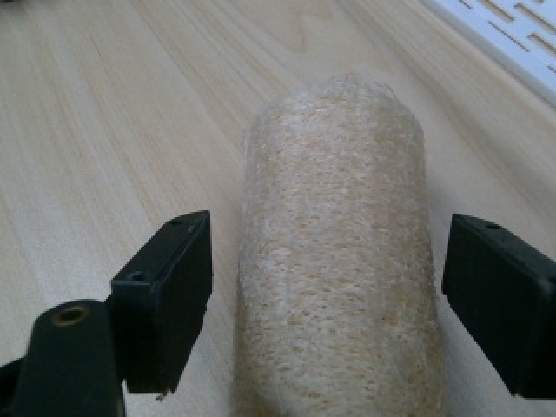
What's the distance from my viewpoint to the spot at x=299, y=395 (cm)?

6.7 centimetres

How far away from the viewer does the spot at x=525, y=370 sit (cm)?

6.6 centimetres

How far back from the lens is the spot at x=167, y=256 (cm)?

7.4 centimetres

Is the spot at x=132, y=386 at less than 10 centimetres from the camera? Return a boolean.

true

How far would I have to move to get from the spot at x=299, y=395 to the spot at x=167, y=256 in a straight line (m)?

0.035 metres

